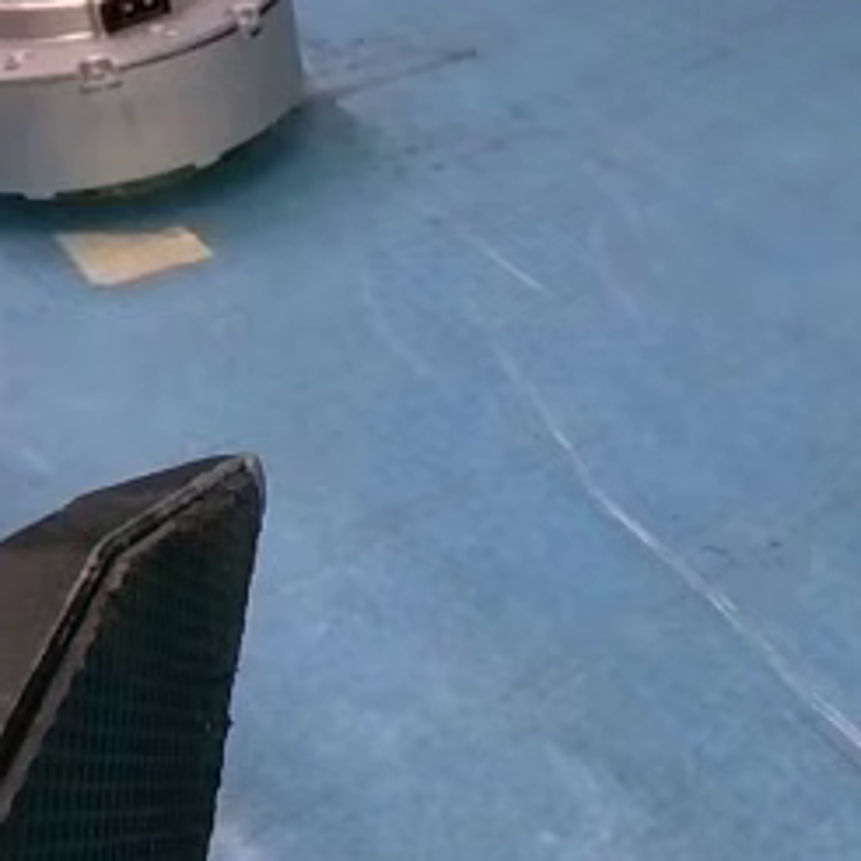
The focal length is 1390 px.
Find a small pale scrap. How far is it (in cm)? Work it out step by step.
Location: (138, 257)
Opposite edges: (72, 259), (212, 254)
Size in pixels = √((212 - 72)² + (259 - 254)²) = 140 px
Physical size ≈ 3.1 cm
Distance from the camera = focal length · physical size / size in pixels = 1390 · 3.1 / 140 = 30.8 cm
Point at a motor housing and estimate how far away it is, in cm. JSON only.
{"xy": [85, 61], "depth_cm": 28.7}
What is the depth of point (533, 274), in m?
0.28
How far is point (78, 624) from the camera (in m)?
0.07
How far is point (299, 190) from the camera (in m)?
0.31
